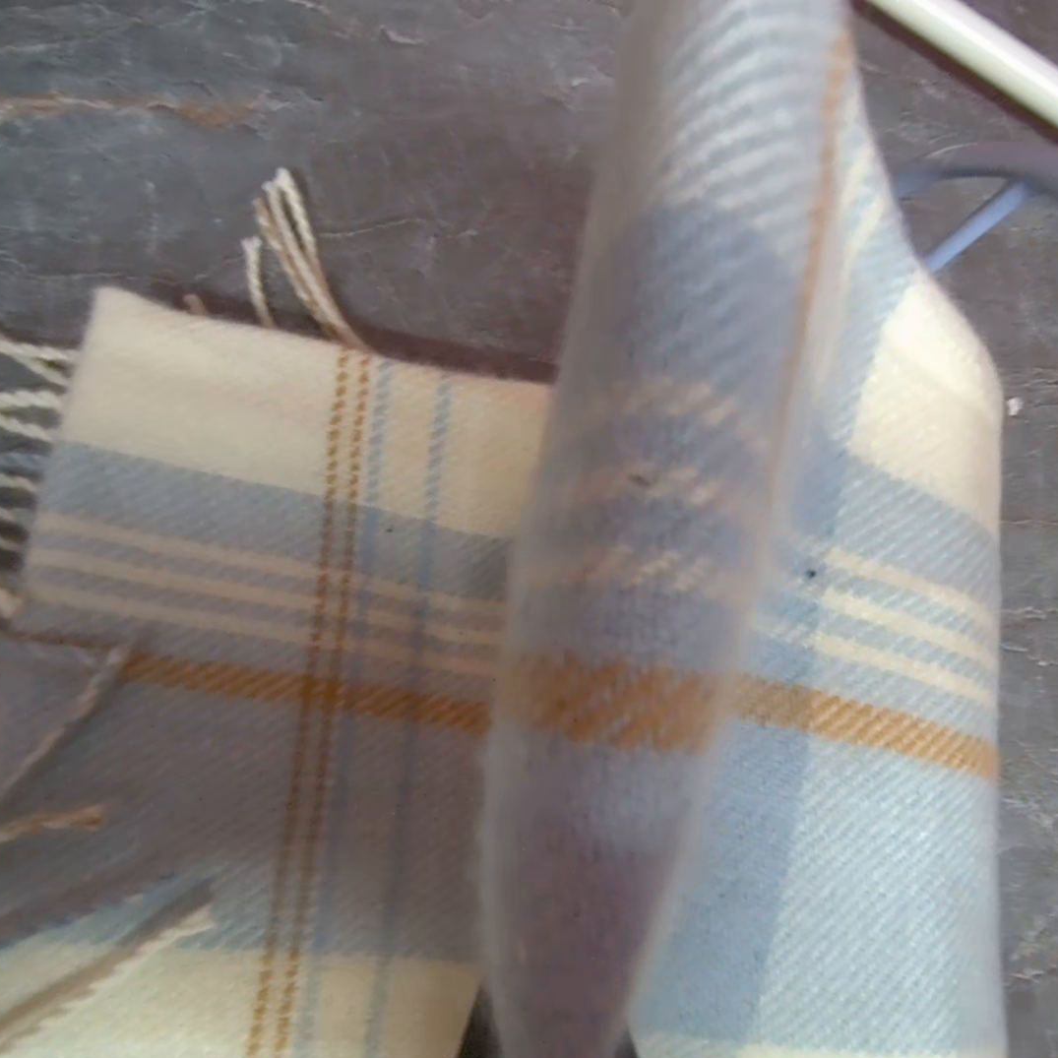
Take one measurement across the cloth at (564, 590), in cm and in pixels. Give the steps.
True size: about 22.1 cm
Edge pixels: (23, 590), (997, 590)
Apparent size = 997 - 23 = 974 px
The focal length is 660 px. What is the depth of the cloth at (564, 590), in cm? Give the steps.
Depth = focal length * true size / apparent size = 660 * 22.1 / 974 = 15.0 cm
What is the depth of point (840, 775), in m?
0.123
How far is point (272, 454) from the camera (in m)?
0.160
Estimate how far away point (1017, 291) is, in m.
0.265
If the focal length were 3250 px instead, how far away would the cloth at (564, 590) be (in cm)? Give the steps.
Depth = focal length * true size / apparent size = 3250 * 22.1 / 974 = 73.7 cm
